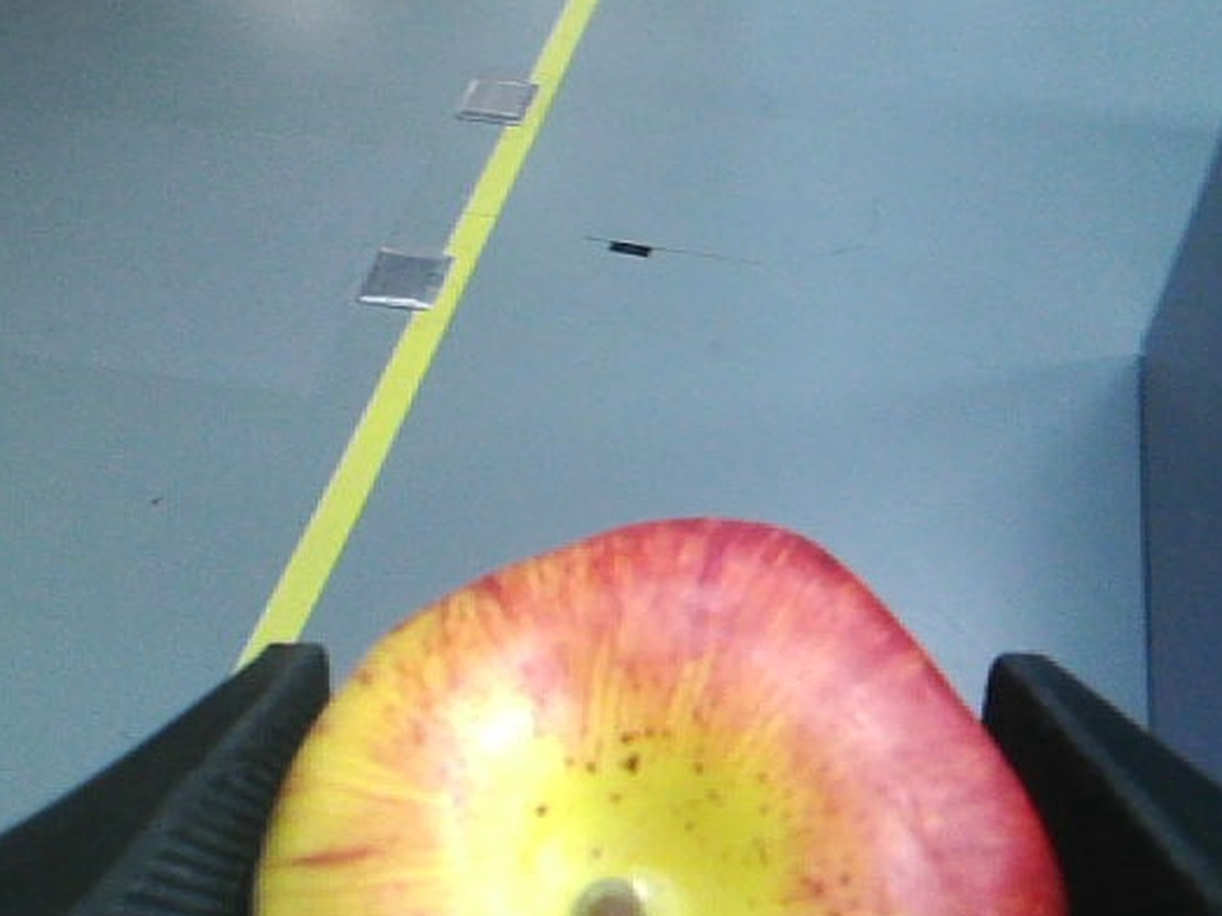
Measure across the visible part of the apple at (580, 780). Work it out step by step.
Actual span ≈ 7.0 cm
Edges: (286, 780), (1017, 780)
Apparent span = 1017 - 286 = 731 px
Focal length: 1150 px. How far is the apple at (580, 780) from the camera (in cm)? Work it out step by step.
Distance = focal length · actual span / apparent span = 1150 · 7.0 / 731 = 11.0 cm
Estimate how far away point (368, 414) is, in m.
1.568
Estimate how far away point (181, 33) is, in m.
2.199
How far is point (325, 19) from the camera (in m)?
2.192
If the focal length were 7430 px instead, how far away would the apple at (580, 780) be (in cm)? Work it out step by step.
Distance = focal length · actual span / apparent span = 7430 · 7.0 / 731 = 71.1 cm
